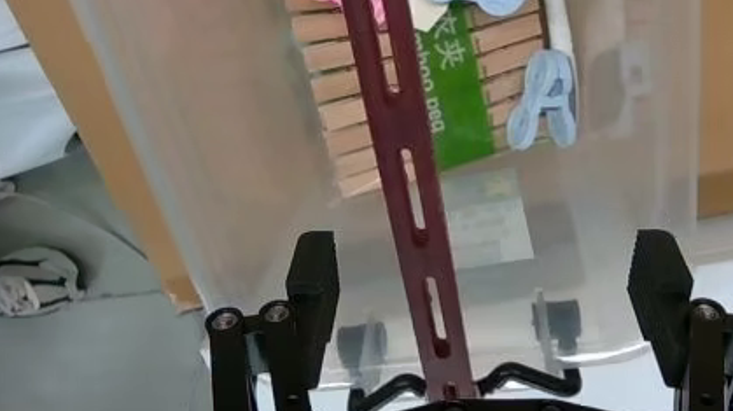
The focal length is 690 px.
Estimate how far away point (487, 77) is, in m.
0.355
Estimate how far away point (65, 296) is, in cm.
106.2
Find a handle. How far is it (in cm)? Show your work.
Pixel: (401, 137)
Endpoints: (360, 84), (418, 72)
Apparent size = √((418 − 360)² + (84 − 72)²) = 59 px
Physical size ≈ 1.7 cm
Depth = focal length × physical size ÷ apparent size = 690 × 1.7 ÷ 59 = 19.9 cm
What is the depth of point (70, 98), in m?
0.397
